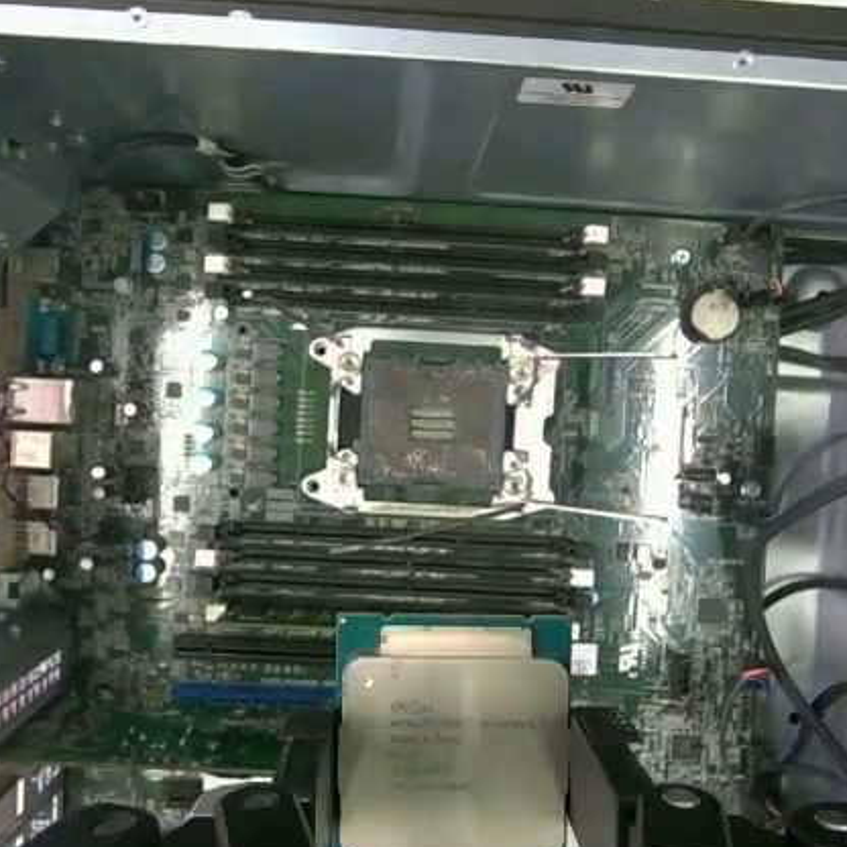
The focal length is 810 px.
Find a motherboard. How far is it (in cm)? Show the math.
Location: (300, 410)
Edge pixels: (15, 498), (762, 506)
Apparent size = √((762 - 15)² + (506 - 498)²) = 747 px
Real size ≈ 30.4 cm
Distance from the camera = focal length · real size / apparent size = 810 · 30.4 / 747 = 33.0 cm
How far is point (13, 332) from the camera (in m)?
0.306
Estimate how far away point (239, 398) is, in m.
0.332
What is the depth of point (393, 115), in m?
0.244
